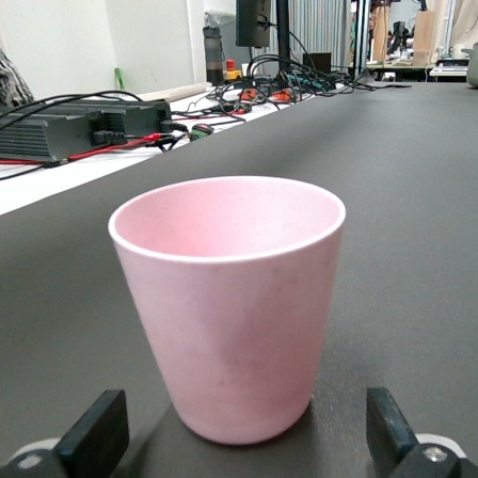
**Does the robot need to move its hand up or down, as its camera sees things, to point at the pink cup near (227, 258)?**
up

